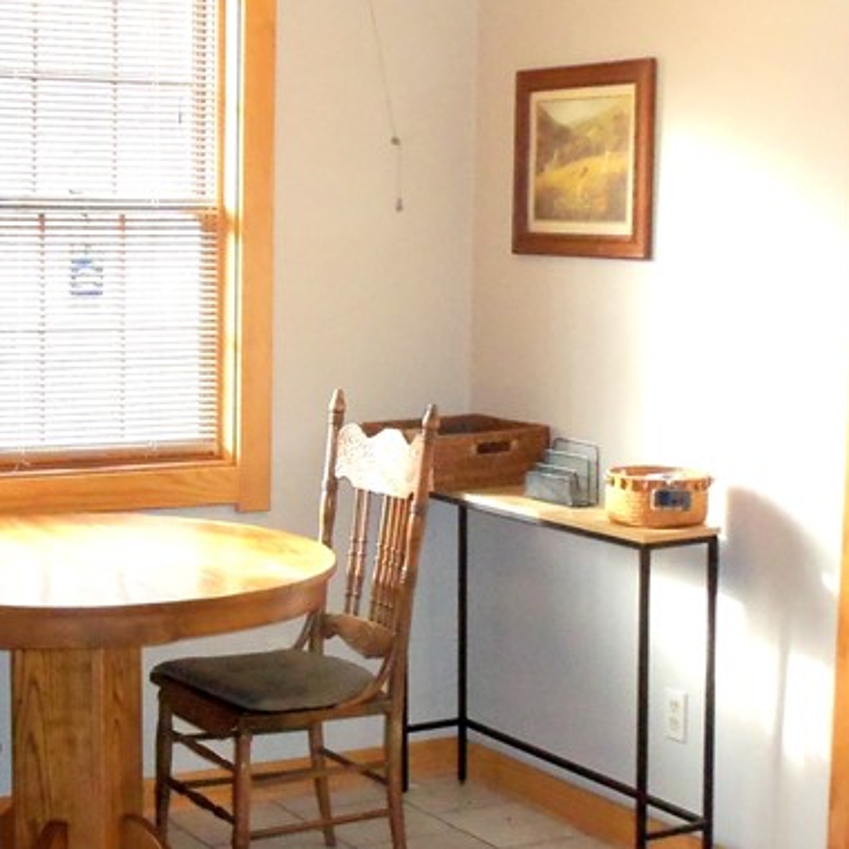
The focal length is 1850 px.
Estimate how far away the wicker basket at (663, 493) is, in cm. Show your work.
Edge pixels: (601, 496), (708, 501)
Physical span ≈ 24.0 cm
Apparent span = √((708 − 601)² + (501 − 496)²) = 107 px
Depth = focal length × physical span / apparent span = 1850 × 24.0 / 107 = 415.0 cm
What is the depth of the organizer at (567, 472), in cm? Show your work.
Edge pixels: (525, 477), (601, 477)
Physical span ≈ 18.5 cm
Apparent span = 601 − 525 = 76 px
Depth = focal length × physical span / apparent span = 1850 × 18.5 / 76 = 450.3 cm
